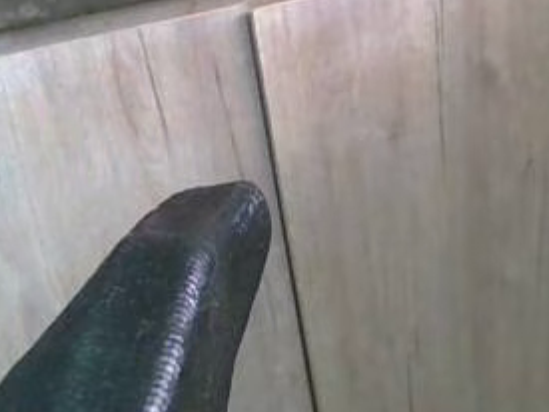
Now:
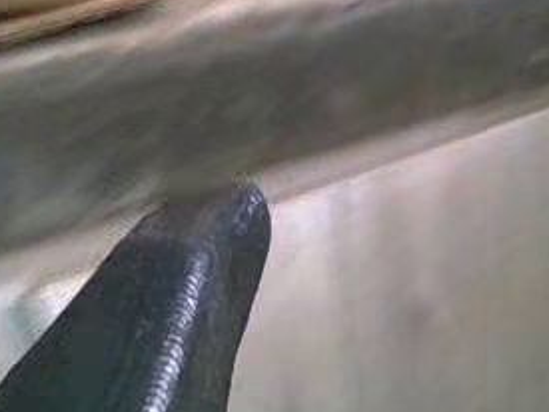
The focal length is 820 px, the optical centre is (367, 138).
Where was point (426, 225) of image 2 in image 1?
[497, 7]
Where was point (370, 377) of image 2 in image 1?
[452, 116]
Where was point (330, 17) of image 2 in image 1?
out of view
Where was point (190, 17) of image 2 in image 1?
out of view
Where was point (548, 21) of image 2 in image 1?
out of view
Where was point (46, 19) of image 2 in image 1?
out of view
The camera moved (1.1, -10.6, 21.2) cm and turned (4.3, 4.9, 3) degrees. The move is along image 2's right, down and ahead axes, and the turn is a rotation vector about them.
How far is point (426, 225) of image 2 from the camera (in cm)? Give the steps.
Match in image 1: (497, 7)
Lens distortion: small
Corrected for the turn = (497, 7) rotated by (-4.3, -4.9, -3) degrees = (420, 66)
Shift in y = 66 - 225 = -159 px
Pixels from centre = 66 - 138 = -72 px
Depth = (focal length * move down - pixels from centre * move ahead) / shift = (820 * (-10.6) - (-72) * 21.2) / (-159) = (-8692 - (-1526.4)) / (-159) = -7165.6 / (-159) = 45.1 cm
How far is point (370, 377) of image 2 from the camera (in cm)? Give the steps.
Match in image 1: (452, 116)
Lens distortion: small
Corrected for the turn = (452, 116) rotated by (-4.3, -4.9, -3) degrees = (382, 175)
Shift in y = 175 - 377 = -202 px
Pixels from centre = 175 - 138 = 37 px
Depth = (focal length * move down - pixels from centre * move ahead) / shift = (820 * (-10.6) - 37 * 21.2) / (-202) = (-8692 - 784.4) / (-202) = -9476.4 / (-202) = 46.9 cm
